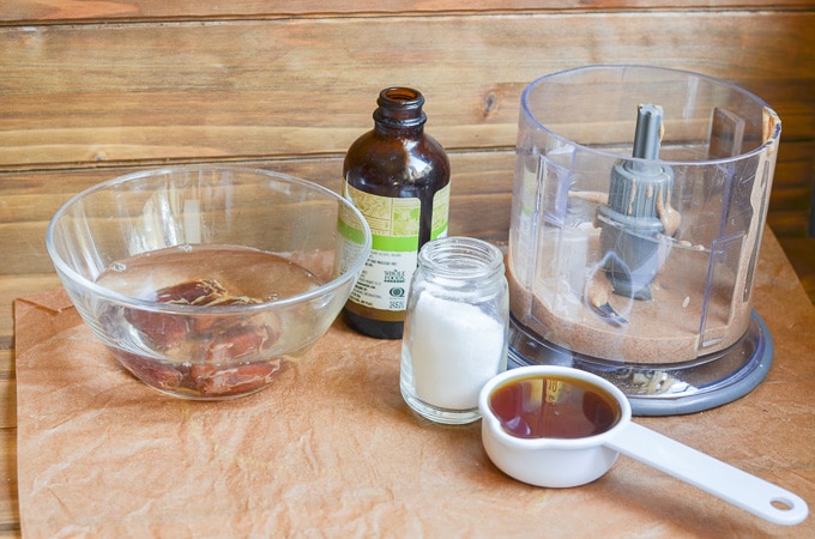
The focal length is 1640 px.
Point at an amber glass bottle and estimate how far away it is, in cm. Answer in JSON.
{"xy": [396, 207], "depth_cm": 75.8}
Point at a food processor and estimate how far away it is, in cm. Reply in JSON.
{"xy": [641, 234], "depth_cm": 74.7}
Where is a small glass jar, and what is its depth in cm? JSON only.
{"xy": [454, 328], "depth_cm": 71.4}
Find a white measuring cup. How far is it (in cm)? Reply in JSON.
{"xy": [610, 444], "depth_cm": 68.3}
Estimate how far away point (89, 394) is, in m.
0.743
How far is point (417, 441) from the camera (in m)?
0.719
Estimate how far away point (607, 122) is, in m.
0.849
